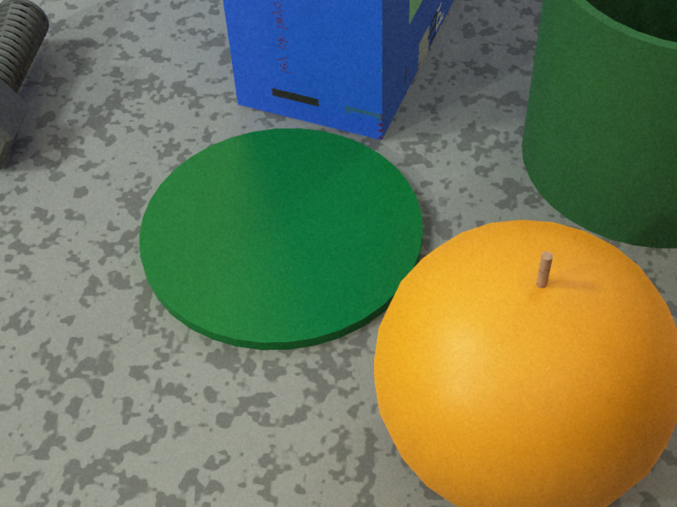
* **the coaster at (280, 238) depth (from camera) (cm):** 33.5
* **point-to-point distance the coaster at (280, 238)–point (443, 231) (cm):** 5.4
* **distance from camera to point (266, 342) (cm):** 30.9
* **point (442, 279) depth (cm):** 24.5
* **point (488, 446) depth value (cm):** 23.0
* **closest between point (443, 231) and point (37, 437):** point (37, 437)
* **point (330, 460) depth from viewpoint (cm):** 28.8
